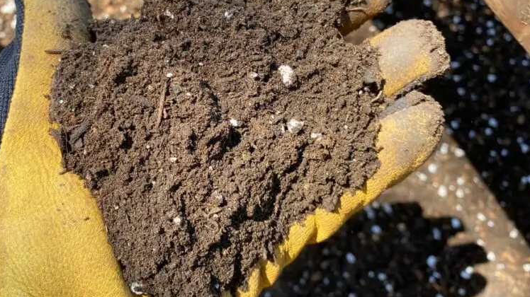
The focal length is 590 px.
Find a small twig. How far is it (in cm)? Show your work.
Position in the image: (161, 103)
Edges: (156, 127), (167, 78)
Span in the image = sqrt((167 - 156)^2 + (127 - 78)^2) = 50 px
Real span: about 1.8 cm
Depth = focal length * real span / span in the image = 590 * 1.8 / 50 = 21.2 cm
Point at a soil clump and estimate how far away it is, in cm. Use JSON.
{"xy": [222, 115], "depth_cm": 22.3}
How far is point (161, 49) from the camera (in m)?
0.222
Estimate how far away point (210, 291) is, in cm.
21.5
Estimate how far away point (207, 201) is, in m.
0.214
